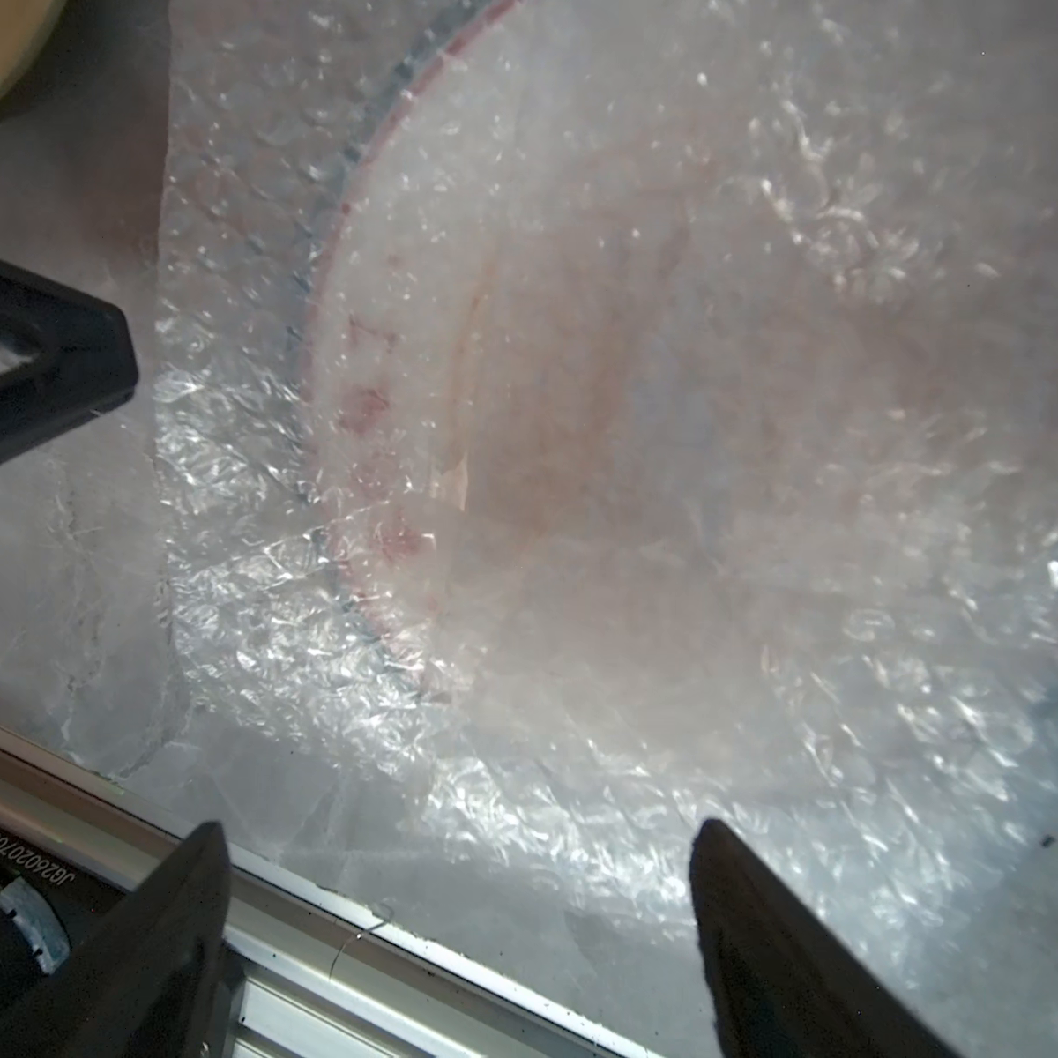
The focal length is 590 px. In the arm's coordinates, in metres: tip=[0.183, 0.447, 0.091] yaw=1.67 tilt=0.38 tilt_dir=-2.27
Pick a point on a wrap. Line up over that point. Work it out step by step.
Wrap: pixel (731, 412)
Where the gripper would land: (540, 656)
Offset right in the picture ≈ 0.046 m
Offset up in the picture ≈ 0.065 m
Picture right, in the arm's axes = (cos(yaw), sin(yaw)) = (cos(1.67), sin(1.67)) = (-0.099, 0.995)
Picture up, in the arm's axes = (-sin(yaw), cos(yaw)) = (-0.995, -0.099)
Move = offset right * picture right + offset up * picture up = 0.046 * (-0.099, 0.995) + 0.065 * (-0.995, -0.099) = (-0.069, 0.039) m
Target = tip + move = (0.183, 0.447) + (-0.069, 0.039) = (0.114, 0.486) m
Length of the move = sqrt((-0.069)^2 + 0.039^2) = 0.079 m
Already lined up (within 0.02 m)? 0.079 >= 0.02, so no
